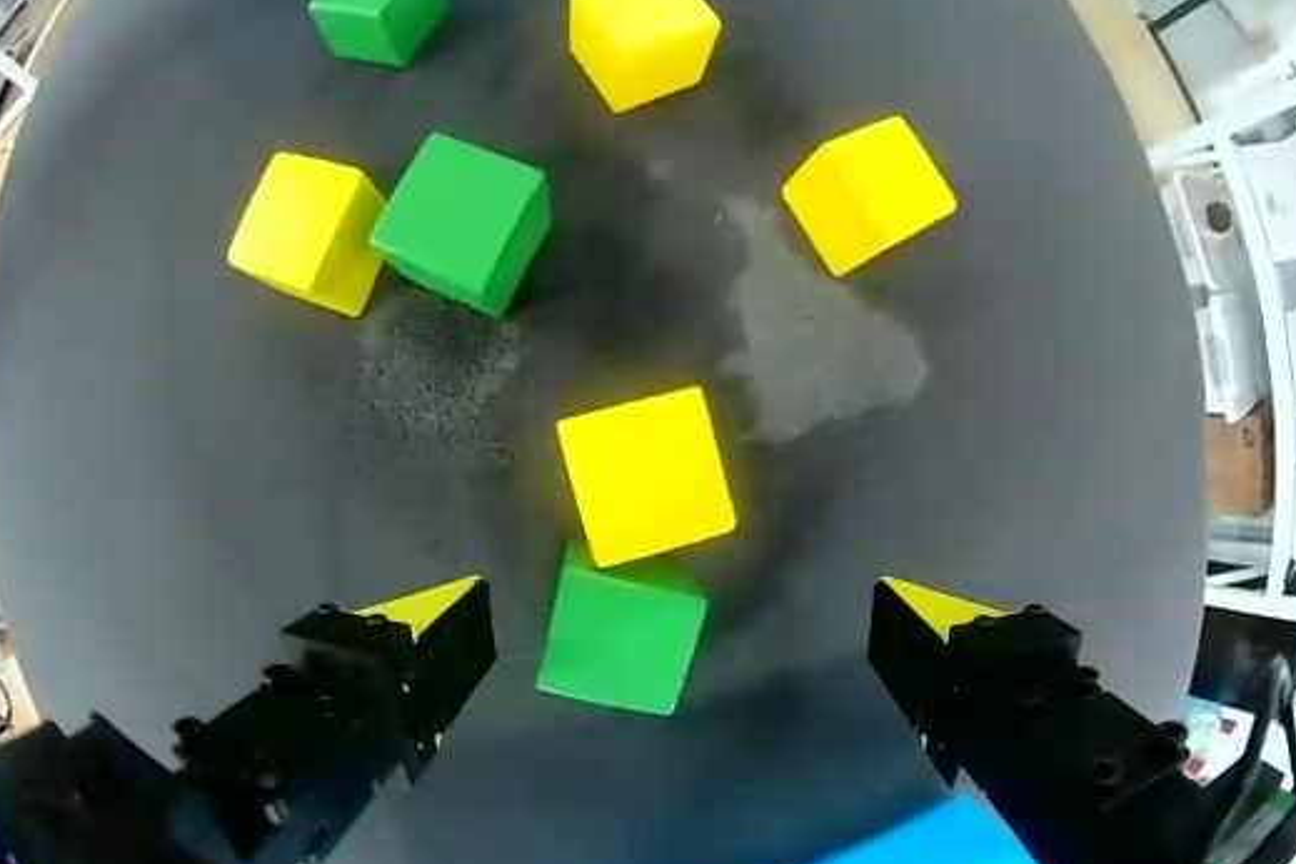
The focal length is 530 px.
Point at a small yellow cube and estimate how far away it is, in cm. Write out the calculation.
Pixel: (643, 458)
Edges: (628, 402), (665, 550)
Apparent size = √((665 − 628)² + (550 − 402)²) = 153 px
True size ≈ 2.9 cm
Distance from the camera = focal length × true size ÷ apparent size = 530 × 2.9 ÷ 153 = 10.0 cm
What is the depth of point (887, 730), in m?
0.13
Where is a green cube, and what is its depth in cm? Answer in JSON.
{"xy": [625, 630], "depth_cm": 9.4}
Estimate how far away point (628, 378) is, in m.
0.13
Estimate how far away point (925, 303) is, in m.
0.14
